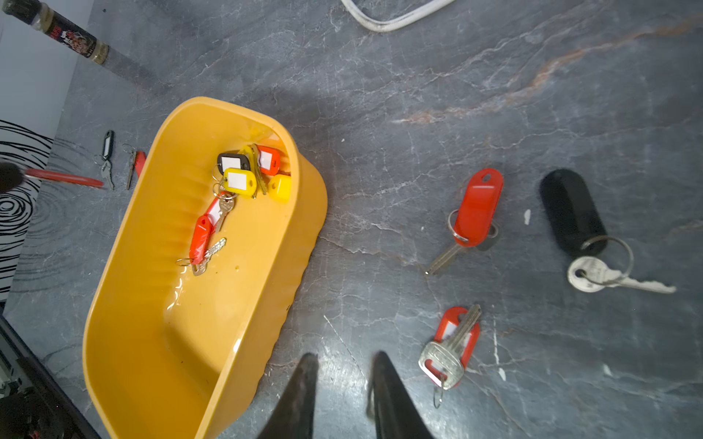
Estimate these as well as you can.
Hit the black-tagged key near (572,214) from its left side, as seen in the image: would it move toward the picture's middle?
no
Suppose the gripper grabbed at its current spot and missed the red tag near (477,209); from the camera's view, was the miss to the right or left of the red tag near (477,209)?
left
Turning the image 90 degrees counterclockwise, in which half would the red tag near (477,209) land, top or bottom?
top
